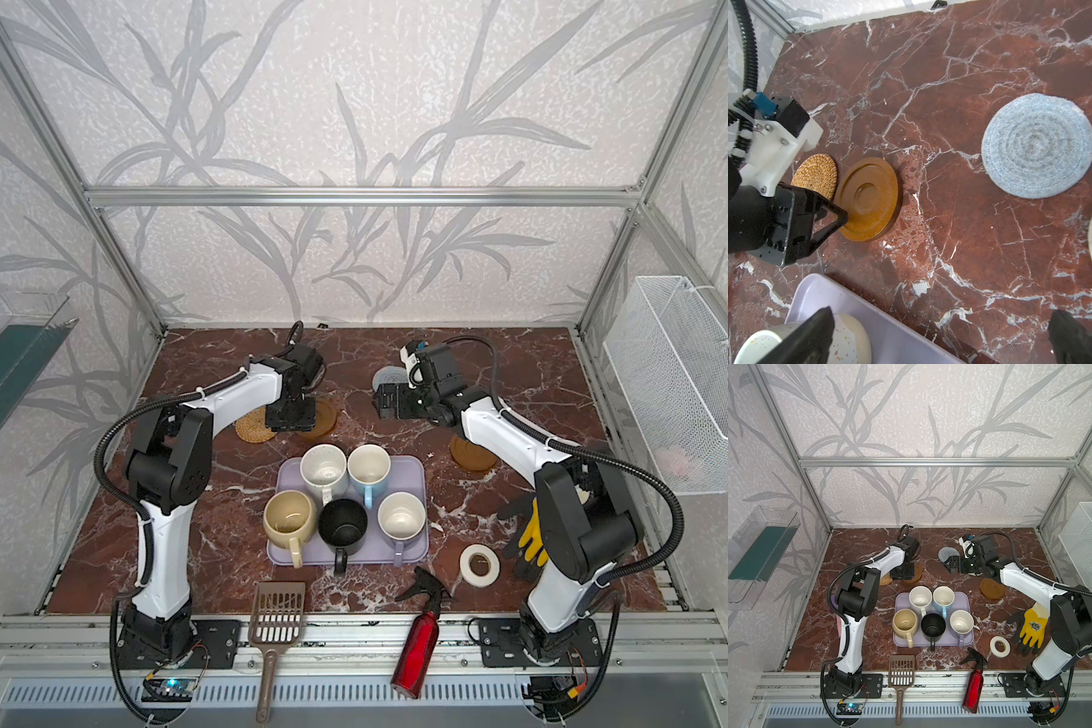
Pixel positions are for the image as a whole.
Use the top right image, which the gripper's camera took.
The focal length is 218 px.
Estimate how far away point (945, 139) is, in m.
0.275
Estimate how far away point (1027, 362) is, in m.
0.187
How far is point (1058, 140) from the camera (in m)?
0.215
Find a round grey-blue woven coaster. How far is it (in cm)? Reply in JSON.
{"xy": [1038, 143], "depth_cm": 22.2}
